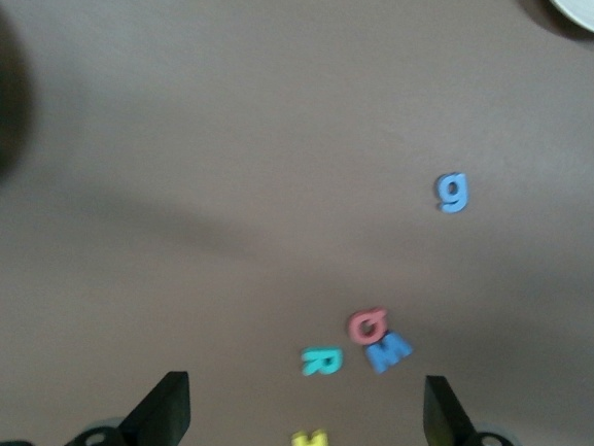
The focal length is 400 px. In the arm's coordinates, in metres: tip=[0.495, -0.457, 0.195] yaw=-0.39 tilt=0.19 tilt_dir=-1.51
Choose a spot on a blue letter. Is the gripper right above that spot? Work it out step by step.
Blue letter: pixel (385, 352)
Spot straight below the gripper: (302, 256)
Gap right in the picture ~ 0.076 m
Gap up in the picture ~ -0.098 m
Picture right, in the arm's axes = (cos(yaw), sin(yaw)) = (cos(-0.39), sin(-0.39)) = (0.925, -0.380)
Picture up, in the arm's axes = (-sin(yaw), cos(yaw)) = (0.380, 0.925)
Move = gap right * picture right + gap up * picture up = 0.076 * (0.925, -0.380) + (-0.098) * (0.380, 0.925) = (0.033, -0.120) m
New position = tip + move = (0.495, -0.457) + (0.033, -0.120) = (0.528, -0.577) m
Distance to move = sqrt(0.033**2 + (-0.120)**2) = 0.124 m
Lined up (within 0.02 m)? 0.124 >= 0.02, so no
